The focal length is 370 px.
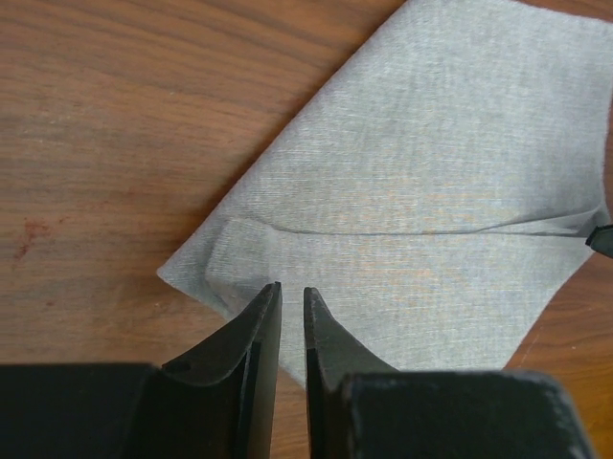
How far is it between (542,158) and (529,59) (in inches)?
2.79

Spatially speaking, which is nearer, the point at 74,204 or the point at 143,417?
the point at 143,417

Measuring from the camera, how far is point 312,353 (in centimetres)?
8.3

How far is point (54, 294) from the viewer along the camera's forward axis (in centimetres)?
16.8

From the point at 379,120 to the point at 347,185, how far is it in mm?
39

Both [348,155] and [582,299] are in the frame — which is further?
[582,299]

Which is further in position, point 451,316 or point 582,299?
point 582,299

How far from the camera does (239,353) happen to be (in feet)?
0.27

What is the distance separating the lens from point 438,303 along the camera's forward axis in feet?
0.83

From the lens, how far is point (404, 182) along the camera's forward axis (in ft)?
0.74

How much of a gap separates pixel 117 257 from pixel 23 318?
0.05 meters

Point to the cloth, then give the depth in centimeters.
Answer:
(431, 172), 23.5 centimeters

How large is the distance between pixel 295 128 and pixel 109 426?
16.5 centimetres

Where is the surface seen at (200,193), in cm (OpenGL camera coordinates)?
(-5.6, 2.0, -18.7)

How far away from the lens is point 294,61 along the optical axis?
0.20 m

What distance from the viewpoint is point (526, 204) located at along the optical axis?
0.28 metres

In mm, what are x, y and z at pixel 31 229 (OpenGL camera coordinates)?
(-123, 1, -161)

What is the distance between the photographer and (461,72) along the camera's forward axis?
0.24 meters
